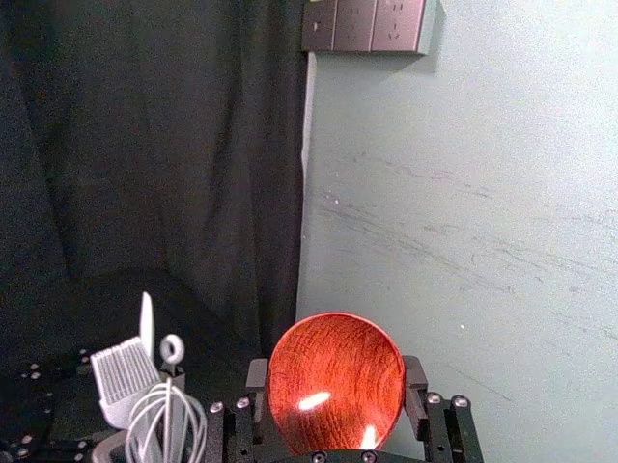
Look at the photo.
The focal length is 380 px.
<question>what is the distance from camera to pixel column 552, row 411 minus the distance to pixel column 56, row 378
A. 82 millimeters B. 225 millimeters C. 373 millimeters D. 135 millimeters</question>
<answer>B</answer>
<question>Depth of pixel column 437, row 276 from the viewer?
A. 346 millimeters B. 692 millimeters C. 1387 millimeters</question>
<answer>B</answer>
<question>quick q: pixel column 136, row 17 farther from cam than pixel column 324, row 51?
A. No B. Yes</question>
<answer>A</answer>
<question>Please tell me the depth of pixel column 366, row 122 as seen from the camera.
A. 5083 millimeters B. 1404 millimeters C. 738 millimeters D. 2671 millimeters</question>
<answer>C</answer>
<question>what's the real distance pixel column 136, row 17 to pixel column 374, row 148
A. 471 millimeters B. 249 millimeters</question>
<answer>A</answer>
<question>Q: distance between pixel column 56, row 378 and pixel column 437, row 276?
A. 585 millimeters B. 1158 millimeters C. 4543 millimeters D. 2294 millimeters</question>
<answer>A</answer>
